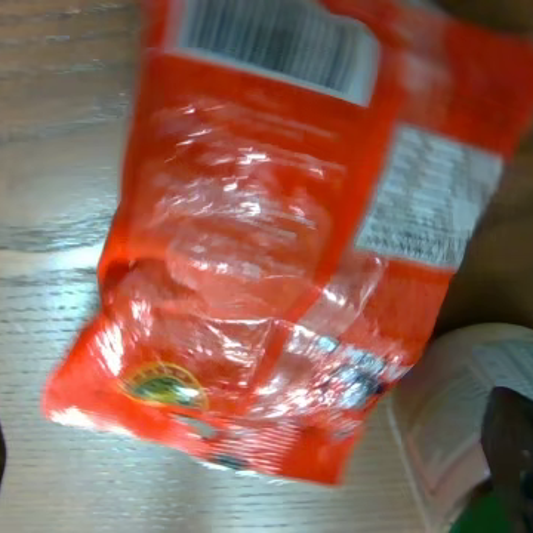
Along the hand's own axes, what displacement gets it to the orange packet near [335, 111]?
Right by 0.023 m; up by 0.058 m; forward by 0.038 m

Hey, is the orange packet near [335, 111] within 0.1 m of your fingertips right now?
Yes

